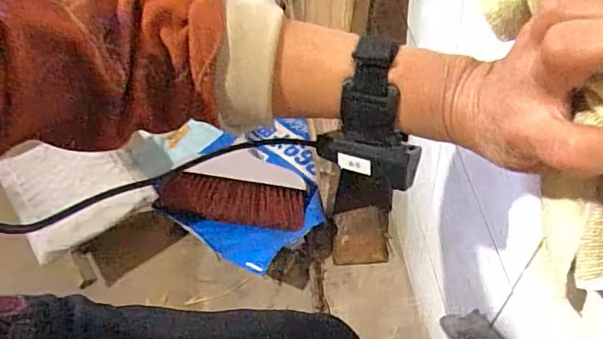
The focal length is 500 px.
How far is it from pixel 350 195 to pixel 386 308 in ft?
0.830

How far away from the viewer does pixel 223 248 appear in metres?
1.094

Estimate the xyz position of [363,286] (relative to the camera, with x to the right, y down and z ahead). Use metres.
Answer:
(0.130, 0.246, 1.037)

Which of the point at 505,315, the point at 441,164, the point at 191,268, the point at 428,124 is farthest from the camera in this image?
the point at 191,268

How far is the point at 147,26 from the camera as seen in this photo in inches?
12.18

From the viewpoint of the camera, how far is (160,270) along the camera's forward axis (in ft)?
3.704

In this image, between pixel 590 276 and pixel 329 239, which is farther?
pixel 329 239

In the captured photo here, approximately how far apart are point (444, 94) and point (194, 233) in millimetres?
913

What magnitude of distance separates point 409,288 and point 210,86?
80.6cm

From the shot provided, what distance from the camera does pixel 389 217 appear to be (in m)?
1.077

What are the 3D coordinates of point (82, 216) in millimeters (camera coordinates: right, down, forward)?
(-414, 90, 1019)

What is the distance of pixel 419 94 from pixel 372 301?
2.648ft

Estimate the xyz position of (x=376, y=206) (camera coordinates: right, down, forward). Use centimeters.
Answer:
(16.7, 8.2, 108.7)

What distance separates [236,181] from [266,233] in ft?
0.514

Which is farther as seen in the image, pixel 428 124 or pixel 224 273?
pixel 224 273

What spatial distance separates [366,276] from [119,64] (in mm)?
841

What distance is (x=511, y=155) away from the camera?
9.32 inches

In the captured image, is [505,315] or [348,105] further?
[505,315]

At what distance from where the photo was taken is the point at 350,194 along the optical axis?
1.091 metres

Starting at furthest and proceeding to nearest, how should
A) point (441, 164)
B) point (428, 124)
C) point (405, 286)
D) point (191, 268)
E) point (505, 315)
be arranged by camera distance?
point (191, 268) > point (405, 286) > point (441, 164) > point (505, 315) > point (428, 124)

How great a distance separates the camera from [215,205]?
117.7 cm

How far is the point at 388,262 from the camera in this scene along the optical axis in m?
1.048

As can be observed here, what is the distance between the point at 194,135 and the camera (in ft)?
4.254
